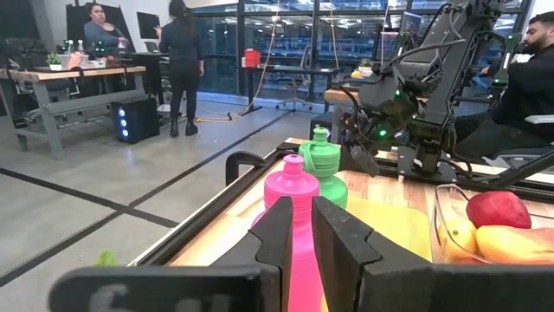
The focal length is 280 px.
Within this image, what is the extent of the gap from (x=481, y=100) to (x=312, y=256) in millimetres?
2192

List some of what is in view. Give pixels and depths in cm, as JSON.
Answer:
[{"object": "pink bottle", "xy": [290, 185], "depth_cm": 22.2}]

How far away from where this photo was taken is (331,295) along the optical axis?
80 mm

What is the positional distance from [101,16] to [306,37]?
113.20 inches

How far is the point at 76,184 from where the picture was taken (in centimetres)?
244.0

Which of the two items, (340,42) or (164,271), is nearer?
(164,271)

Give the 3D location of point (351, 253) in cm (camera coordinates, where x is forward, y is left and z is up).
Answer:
(6.4, -1.7, -2.2)

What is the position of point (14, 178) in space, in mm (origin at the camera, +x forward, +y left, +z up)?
(2500, 2384, -182)

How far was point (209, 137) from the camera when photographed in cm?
372.0

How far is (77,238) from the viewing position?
5.780ft

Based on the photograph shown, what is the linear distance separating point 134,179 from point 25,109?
1.623m

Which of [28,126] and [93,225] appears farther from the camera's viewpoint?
[28,126]

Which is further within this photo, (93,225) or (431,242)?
(93,225)

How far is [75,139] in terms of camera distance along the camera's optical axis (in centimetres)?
351.0

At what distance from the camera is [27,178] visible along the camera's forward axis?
2.512 meters

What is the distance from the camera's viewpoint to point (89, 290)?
0.116 feet

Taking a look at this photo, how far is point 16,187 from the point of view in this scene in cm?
236.7

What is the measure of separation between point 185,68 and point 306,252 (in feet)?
11.770
